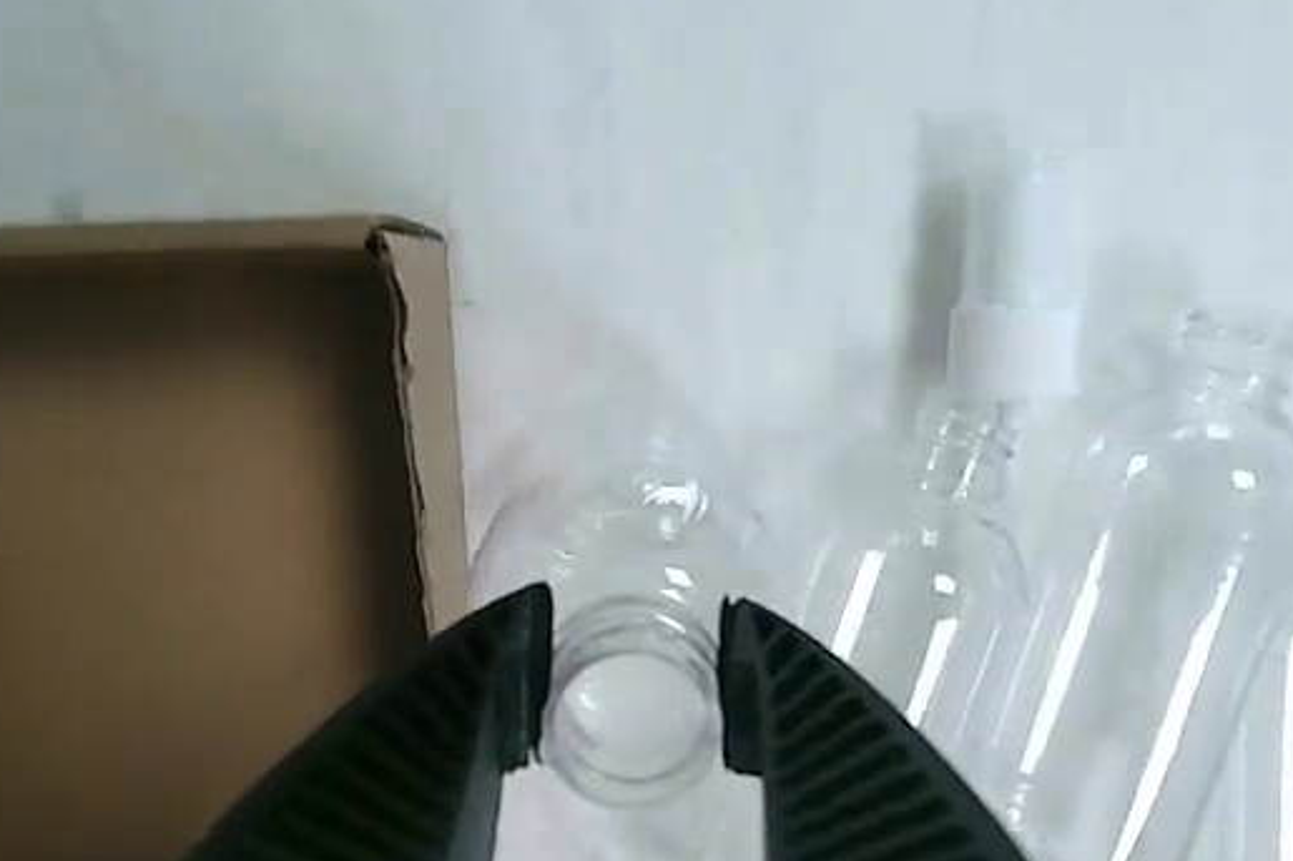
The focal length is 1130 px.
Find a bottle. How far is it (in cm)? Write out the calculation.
Position in the image: (1178, 540)
Opposite edges: (1037, 565), (1254, 657)
Span in the image = sqrt((1254 - 1037)^2 + (657 - 565)^2) = 236 px
Real span ≈ 5.1 cm
Distance from the camera = focal length * real span / span in the image = 1130 * 5.1 / 236 = 24.4 cm
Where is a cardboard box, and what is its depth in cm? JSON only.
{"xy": [184, 533], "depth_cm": 22.7}
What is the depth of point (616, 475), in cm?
22.7
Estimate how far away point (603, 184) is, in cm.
21.9
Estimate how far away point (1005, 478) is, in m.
0.233
